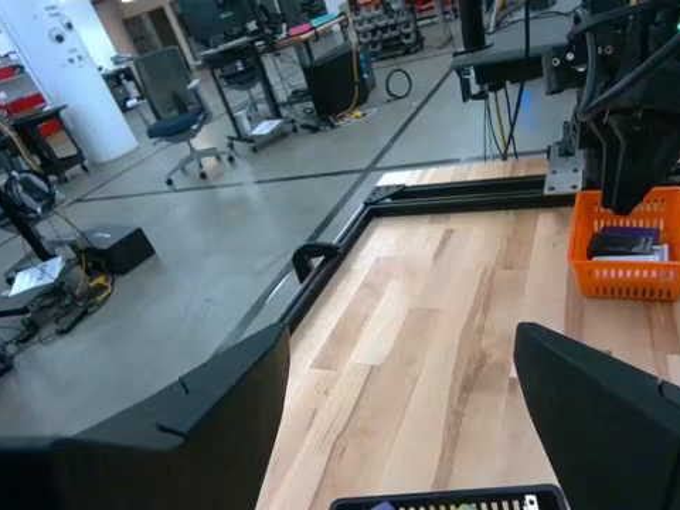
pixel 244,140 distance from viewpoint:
4873 millimetres
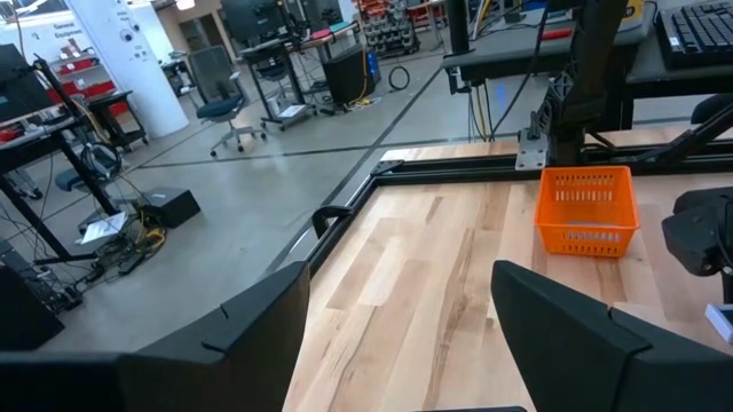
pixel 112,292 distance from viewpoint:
2545 millimetres
